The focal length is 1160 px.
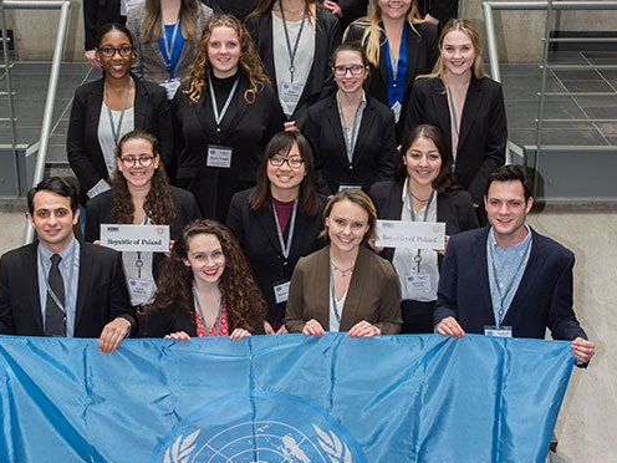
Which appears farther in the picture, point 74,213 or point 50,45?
point 50,45

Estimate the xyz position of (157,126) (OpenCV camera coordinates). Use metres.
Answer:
(-0.78, -0.54, 5.97)

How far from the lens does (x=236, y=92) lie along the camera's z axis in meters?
5.92

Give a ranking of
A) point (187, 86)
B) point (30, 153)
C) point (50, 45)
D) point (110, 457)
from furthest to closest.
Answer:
point (50, 45) > point (30, 153) > point (187, 86) > point (110, 457)

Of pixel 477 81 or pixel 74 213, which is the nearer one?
pixel 74 213

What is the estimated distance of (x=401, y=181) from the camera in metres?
5.56

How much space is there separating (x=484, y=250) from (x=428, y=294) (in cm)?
55

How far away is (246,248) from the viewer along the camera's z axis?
5.47 m

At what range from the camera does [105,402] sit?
4.79 metres

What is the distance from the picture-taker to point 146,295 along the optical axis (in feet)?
18.2

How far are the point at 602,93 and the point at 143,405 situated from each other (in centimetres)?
472

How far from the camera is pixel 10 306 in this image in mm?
5007

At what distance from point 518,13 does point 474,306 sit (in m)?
4.98

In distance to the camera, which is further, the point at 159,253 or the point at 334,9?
the point at 334,9

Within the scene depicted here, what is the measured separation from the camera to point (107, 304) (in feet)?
16.6

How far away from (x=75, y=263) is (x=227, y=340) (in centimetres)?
74

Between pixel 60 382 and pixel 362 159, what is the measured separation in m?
1.98

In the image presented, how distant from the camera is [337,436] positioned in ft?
15.7

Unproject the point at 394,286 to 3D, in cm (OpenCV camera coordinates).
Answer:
(38, 24, 513)

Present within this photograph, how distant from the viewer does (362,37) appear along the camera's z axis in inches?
244

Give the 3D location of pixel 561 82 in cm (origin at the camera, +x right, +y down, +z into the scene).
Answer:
(185, -109, 851)

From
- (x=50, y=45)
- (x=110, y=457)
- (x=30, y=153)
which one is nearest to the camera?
(x=110, y=457)

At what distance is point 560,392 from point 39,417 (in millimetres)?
2136
